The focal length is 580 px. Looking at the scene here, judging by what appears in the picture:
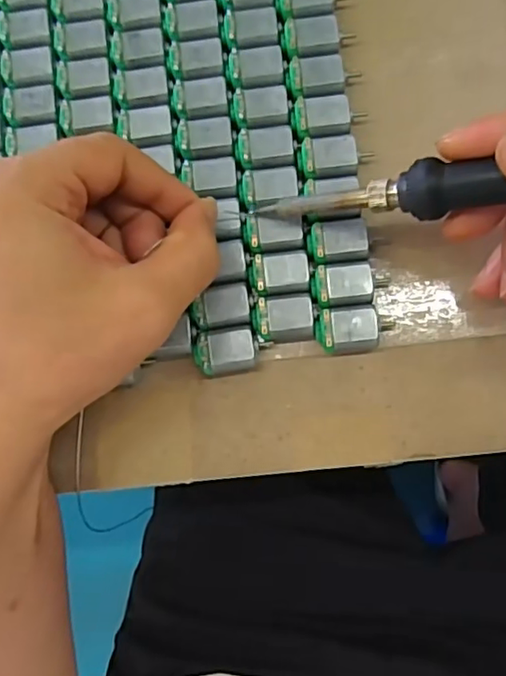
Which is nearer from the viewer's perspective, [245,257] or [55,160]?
[55,160]

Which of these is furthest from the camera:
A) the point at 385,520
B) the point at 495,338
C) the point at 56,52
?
the point at 385,520

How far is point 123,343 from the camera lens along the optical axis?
200mm

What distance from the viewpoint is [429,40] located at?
27.0 cm

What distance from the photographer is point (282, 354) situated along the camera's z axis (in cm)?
26.7

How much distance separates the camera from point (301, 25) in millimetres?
265

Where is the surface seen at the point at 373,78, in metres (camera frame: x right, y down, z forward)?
(0.057, -0.122, 0.270)

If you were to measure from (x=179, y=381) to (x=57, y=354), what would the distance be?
85mm

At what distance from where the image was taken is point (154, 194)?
23.1 centimetres

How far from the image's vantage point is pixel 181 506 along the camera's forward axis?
439mm

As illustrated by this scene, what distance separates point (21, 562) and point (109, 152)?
165 millimetres

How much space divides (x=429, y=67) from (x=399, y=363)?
14.0 cm

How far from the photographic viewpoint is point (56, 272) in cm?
19.0

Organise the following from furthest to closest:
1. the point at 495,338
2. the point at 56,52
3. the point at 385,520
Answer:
the point at 385,520 > the point at 56,52 > the point at 495,338

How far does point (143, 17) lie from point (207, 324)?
0.150 metres

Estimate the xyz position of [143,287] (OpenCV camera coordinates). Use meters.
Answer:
(-0.037, -0.017, 0.199)

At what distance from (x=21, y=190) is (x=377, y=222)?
0.152 m

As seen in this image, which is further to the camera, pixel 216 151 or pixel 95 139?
pixel 216 151

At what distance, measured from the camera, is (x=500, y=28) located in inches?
10.40

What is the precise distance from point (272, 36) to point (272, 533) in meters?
0.307

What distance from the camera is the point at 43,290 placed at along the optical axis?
0.190 meters

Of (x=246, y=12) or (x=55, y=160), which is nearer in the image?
(x=55, y=160)

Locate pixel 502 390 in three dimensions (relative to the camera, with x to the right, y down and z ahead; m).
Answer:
(0.109, 0.023, 0.250)
